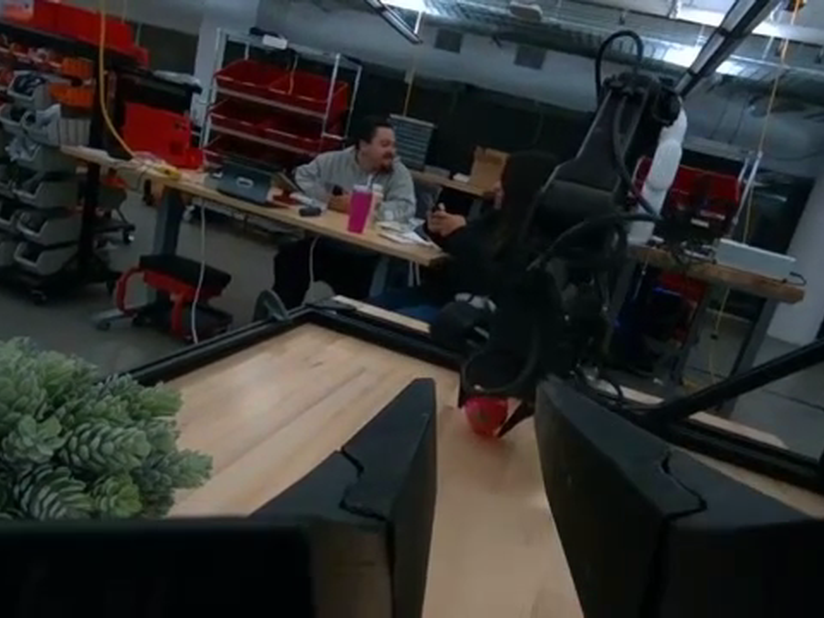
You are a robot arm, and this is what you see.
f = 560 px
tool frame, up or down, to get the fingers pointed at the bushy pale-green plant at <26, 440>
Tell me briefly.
Move down.

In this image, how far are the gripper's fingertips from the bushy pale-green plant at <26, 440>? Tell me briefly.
Around 8.4 inches to the bushy pale-green plant at <26, 440>.

